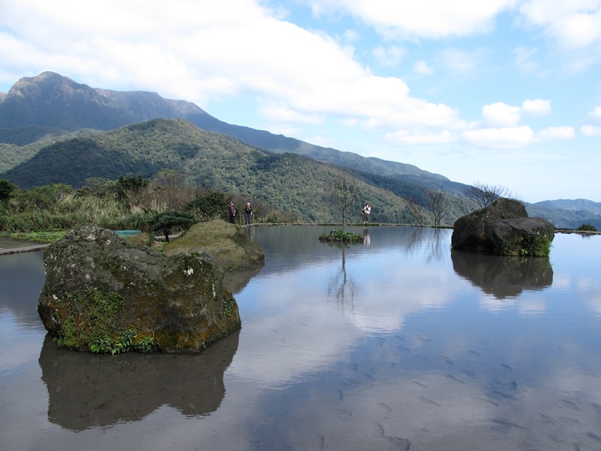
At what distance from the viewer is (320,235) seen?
18781 millimetres

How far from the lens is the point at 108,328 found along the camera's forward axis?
4.77 metres

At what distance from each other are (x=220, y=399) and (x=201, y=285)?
1.62 meters

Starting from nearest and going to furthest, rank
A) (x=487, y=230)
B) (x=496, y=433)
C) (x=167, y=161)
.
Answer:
(x=496, y=433), (x=487, y=230), (x=167, y=161)

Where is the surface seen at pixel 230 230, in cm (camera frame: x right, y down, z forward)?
(-165, 11, 1057)

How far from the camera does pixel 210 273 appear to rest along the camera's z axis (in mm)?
5188

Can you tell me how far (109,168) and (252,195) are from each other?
26048 mm

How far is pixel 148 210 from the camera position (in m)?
18.0

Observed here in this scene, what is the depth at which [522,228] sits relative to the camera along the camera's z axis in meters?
12.6

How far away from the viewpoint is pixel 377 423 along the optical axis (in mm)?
3273

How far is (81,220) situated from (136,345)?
13772 mm

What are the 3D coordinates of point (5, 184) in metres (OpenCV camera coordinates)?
(-12.70, -1.78, 19.38)

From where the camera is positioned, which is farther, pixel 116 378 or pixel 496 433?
pixel 116 378

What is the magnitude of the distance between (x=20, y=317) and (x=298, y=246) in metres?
9.23

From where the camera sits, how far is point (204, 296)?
5.05 metres

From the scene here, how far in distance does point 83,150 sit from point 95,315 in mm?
71448

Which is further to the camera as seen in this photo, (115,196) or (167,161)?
(167,161)

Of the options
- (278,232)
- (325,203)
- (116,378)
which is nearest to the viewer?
(116,378)

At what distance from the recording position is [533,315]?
626cm

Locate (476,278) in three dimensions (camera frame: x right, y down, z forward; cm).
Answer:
(359, 108, 921)

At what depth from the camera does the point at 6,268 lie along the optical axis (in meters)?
9.31

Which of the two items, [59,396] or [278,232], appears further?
[278,232]

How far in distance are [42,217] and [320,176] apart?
46.4 metres
